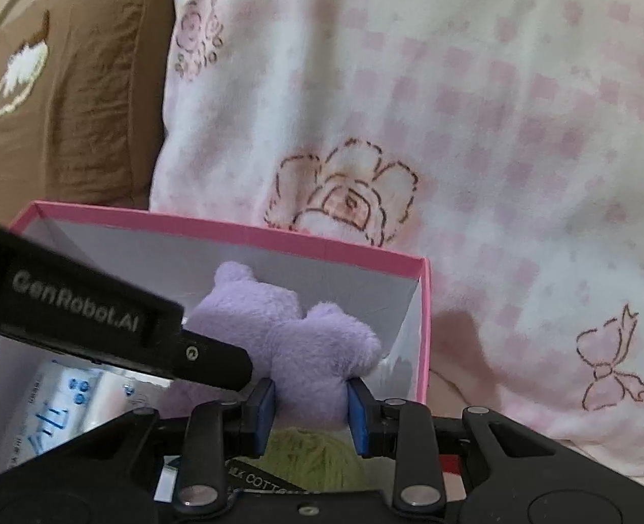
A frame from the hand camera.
> how far away is the pink checked pillow at column 486, row 128 from the camera in this shot
I need it in meters.
0.199
> i need the depth for the brown pillow at column 71, row 93
I need it in meters.
0.268
> What's the depth of pixel column 226, row 348 in this frame (meters)?
0.122
